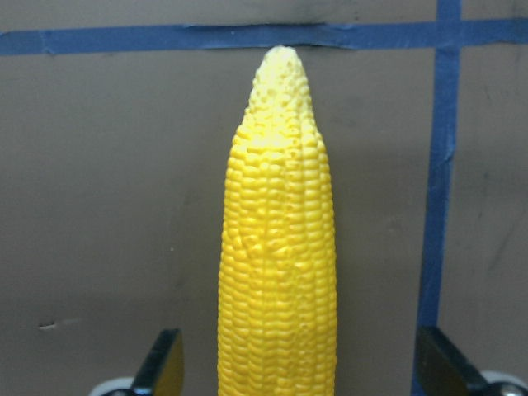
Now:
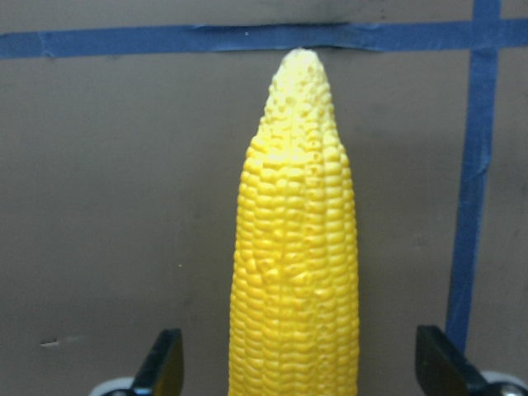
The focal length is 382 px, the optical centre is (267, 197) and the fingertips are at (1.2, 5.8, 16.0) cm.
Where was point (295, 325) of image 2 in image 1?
[277, 295]
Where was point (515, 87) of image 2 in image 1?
[476, 81]
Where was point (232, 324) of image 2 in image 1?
[220, 299]
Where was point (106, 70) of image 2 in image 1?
[103, 66]
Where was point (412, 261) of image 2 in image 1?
[386, 242]
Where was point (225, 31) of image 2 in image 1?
[213, 31]
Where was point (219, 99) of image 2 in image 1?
[208, 93]
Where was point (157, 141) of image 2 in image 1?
[150, 132]
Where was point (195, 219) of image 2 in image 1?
[186, 205]
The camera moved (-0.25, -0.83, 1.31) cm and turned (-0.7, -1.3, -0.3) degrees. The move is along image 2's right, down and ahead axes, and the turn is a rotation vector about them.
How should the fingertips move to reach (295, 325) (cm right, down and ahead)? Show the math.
Match in image 1: (277, 295)
Lens distortion: small
Without the rotation = (277, 295) rotated by (0.7, 1.3, 0.3) degrees = (285, 290)
Disparity in y = 290 - 325 = -35 px
Pixels from centre = 290 - 197 = 93 px
Depth = (focal length · move down - pixels from centre · move ahead) / disparity = (382 · (-0.83) - 93 · 1.31) / (-35) = (-317.06 - 121.83) / (-35) = -438.89 / (-35) = 12.5 cm
Right of the camera = (x - centre x) · depth / focal length = (295 - 267) · 12.5 / 382 = 0.9 cm
Down from the camera = (y - centre y) · depth / focal length = (325 - 197) · 12.5 / 382 = 4.2 cm
Offset = (right, down, depth) - fingertips = (0.9, 4.2, 12.5) - (1.2, 5.8, 16.0) = (-0.3, -1.6, -3.5) cm
Would closing now pinch that exact spot? no
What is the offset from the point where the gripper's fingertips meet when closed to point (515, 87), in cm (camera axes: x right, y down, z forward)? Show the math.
Match in image 1: (476, 81)
Lens distortion: small
Without the rotation = (476, 81) rotated by (0.7, 1.3, 0.3) degrees = (489, 75)
Disparity in x = 489 - 515 = -26 px
Pixels from centre = 489 - 267 = 222 px
Depth = (focal length · move right - pixels from centre · move ahead) / disparity = (382 · (-0.25) - 222 · 1.31) / (-26) = (-95.5 - 290.82) / (-26) = -386.32 / (-26) = 14.9 cm
Right of the camera = (x - centre x) · depth / focal length = (515 - 267) · 14.9 / 382 = 9.7 cm
Down from the camera = (y - centre y) · depth / focal length = (87 - 197) · 14.9 / 382 = -4.3 cm
Offset = (right, down, depth) - fingertips = (9.7, -4.3, 14.9) - (1.2, 5.8, 16.0) = (8.5, -10.1, -1.1) cm
Would closing now pinch that exact spot? no
